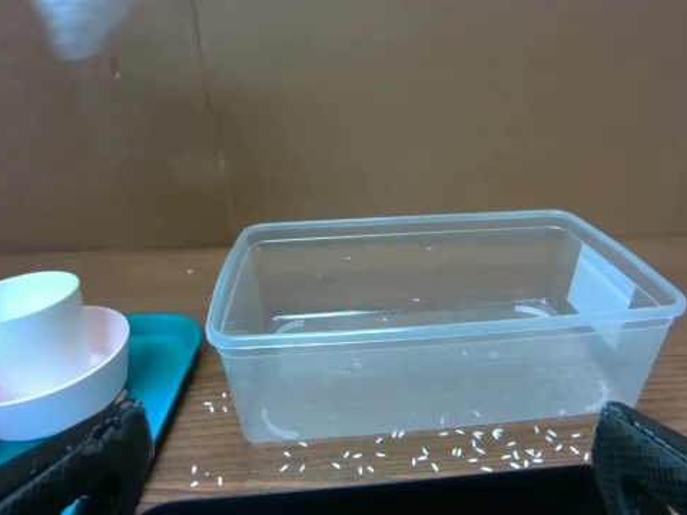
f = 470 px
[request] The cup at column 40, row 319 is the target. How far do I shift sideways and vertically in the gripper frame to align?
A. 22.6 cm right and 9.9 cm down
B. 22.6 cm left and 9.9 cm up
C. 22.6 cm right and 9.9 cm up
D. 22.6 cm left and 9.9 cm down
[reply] D.
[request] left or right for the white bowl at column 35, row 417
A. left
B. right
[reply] A.
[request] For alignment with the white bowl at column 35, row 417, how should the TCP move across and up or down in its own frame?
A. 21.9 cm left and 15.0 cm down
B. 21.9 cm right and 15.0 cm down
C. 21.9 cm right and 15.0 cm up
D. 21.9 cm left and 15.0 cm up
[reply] A.
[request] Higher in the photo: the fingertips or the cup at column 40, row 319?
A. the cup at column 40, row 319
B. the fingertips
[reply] A.
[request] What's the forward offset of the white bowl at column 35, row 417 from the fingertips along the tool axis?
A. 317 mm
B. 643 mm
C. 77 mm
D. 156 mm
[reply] D.
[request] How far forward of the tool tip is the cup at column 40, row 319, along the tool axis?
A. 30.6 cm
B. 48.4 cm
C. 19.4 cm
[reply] C.
